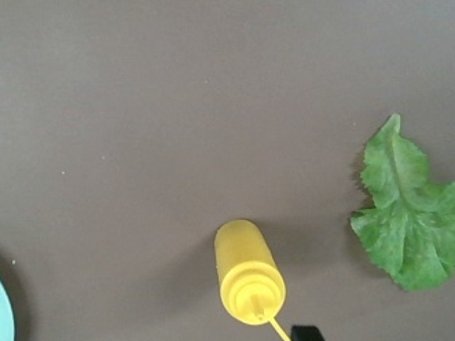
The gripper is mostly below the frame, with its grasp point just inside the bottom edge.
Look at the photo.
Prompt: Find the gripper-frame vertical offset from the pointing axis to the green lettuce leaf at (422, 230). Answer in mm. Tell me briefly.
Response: Shift 63mm down.

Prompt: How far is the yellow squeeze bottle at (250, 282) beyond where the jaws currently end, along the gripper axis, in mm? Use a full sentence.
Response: The forward offset of the yellow squeeze bottle at (250, 282) from the gripper's fingertips along the gripper's axis is 210mm.

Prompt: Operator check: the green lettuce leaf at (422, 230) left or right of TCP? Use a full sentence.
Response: With respect to the fingers, the green lettuce leaf at (422, 230) is located on the right.

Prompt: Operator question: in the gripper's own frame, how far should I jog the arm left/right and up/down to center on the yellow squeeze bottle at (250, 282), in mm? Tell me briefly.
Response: The gripper should go 68mm right and 64mm down.

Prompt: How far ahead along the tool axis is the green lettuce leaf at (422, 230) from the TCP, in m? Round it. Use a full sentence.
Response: Moving straight along its axis, the tool tip reaches the level of the green lettuce leaf at (422, 230) after 0.34m.

